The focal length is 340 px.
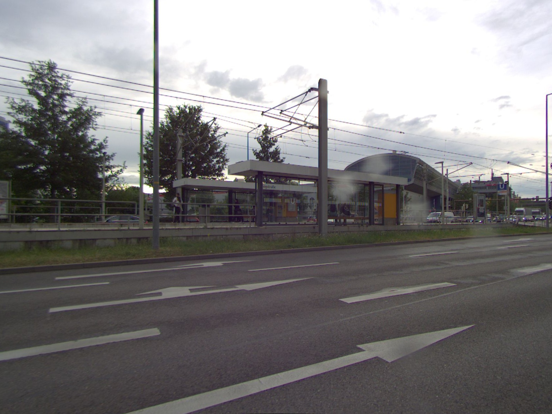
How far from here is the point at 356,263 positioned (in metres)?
9.18

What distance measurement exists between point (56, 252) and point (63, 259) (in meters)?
1.11

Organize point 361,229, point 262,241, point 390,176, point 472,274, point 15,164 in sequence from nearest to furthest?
point 472,274, point 262,241, point 361,229, point 390,176, point 15,164

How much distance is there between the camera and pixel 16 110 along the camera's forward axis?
1175 inches

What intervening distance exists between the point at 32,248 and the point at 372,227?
14.0m

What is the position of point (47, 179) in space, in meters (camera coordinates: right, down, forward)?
(-19.14, -2.21, 28.74)

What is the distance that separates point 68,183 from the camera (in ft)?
102

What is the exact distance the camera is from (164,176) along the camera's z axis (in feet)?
115

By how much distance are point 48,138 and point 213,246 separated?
23.5 m

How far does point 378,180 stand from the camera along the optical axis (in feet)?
63.3

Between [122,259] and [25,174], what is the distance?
28.4 m

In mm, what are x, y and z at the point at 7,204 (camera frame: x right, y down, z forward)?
(-13905, -127, 17826)

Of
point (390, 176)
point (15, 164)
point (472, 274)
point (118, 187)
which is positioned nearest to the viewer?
point (472, 274)

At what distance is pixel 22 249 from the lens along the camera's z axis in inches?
380

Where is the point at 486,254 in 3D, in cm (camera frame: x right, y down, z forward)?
(709, 155, 1132)

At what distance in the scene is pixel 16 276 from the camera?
23.5ft

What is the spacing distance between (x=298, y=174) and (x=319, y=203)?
181 centimetres

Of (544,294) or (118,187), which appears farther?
(118,187)

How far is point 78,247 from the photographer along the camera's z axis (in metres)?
10.5

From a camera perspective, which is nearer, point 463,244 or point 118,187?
point 463,244

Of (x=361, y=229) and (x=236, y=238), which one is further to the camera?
(x=361, y=229)

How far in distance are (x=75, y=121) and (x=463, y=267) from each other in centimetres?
3177

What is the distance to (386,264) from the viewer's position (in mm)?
9161
